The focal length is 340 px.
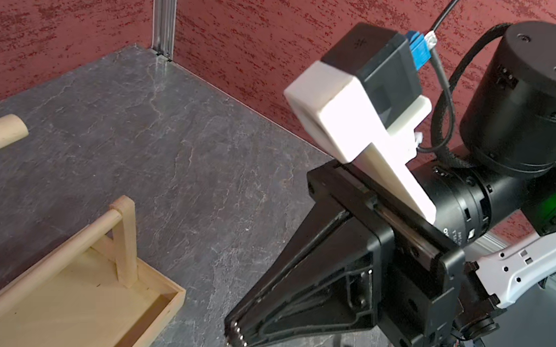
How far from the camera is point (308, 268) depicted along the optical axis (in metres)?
0.16

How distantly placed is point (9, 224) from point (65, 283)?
0.11m

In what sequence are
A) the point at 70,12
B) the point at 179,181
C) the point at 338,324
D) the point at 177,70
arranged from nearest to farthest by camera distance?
the point at 338,324, the point at 179,181, the point at 70,12, the point at 177,70

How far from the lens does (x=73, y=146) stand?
0.60m

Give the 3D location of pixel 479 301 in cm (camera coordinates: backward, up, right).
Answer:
(-42.0, -16.3, 27.4)

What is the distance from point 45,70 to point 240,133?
345 mm

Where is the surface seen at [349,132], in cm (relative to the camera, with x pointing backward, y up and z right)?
(-12.6, 1.5, 2.8)

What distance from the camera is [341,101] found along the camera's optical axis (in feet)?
0.39

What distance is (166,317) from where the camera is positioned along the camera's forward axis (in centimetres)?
43.8

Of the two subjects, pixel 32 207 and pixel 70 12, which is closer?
pixel 32 207

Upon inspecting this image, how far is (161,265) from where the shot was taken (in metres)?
0.51

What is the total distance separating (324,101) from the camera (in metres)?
0.12

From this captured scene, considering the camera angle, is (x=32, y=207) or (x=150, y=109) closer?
(x=32, y=207)

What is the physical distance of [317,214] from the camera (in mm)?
180

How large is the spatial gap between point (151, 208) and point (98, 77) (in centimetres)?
31.3

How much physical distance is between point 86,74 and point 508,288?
79.3 cm

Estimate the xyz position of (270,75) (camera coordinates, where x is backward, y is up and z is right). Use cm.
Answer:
(-79.8, 21.3, -1.0)

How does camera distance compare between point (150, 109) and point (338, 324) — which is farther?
point (150, 109)

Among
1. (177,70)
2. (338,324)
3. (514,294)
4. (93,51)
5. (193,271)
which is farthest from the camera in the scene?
(177,70)

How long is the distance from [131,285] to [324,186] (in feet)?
1.22

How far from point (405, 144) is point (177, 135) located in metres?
0.58

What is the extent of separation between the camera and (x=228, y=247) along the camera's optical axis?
1.804 ft

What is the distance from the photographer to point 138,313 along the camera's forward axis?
0.46 metres
